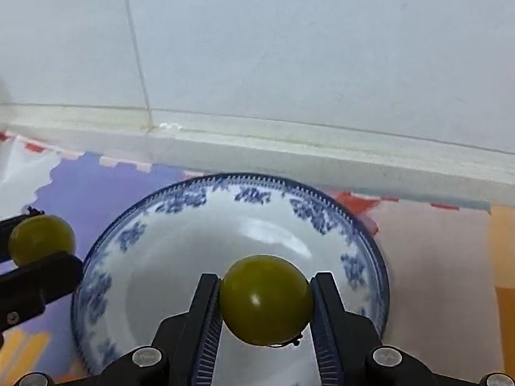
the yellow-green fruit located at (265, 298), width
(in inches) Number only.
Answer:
1.0
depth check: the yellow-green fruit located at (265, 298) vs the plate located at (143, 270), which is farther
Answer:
plate
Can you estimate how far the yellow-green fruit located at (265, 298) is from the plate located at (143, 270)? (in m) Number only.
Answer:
0.196
